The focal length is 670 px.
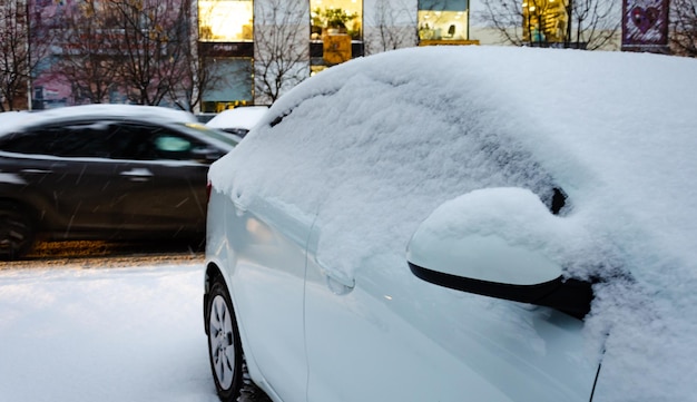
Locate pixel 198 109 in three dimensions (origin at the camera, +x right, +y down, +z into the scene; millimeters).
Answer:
(-6372, -3885, 28344)

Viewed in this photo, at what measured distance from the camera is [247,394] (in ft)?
9.62

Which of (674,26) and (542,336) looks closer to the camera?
(542,336)

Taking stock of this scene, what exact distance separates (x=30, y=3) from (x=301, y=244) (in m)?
27.3

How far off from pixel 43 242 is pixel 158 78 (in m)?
17.9

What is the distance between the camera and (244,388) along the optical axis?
2949 mm

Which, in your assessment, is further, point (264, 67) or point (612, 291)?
point (264, 67)

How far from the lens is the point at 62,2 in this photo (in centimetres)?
2550

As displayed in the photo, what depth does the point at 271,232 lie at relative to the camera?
254 centimetres

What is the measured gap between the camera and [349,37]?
2922cm

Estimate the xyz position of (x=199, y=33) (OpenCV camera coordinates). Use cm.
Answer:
(-606, -681, 2714)

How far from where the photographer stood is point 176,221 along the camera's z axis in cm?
678

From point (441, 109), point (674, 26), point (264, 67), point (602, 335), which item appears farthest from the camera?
point (264, 67)

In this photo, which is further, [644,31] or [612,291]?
[644,31]

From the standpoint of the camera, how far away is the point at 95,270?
5648 mm

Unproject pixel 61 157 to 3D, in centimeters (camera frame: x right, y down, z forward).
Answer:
(-283, -43, 659)

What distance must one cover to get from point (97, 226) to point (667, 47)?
81.1ft

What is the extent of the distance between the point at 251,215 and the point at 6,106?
87.7ft

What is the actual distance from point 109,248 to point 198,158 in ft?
4.39

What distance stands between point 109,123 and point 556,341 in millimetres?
6296

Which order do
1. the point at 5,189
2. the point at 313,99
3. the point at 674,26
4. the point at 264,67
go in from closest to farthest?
the point at 313,99 < the point at 5,189 < the point at 674,26 < the point at 264,67

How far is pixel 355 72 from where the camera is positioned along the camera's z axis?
246cm

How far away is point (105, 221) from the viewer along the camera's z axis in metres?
6.64
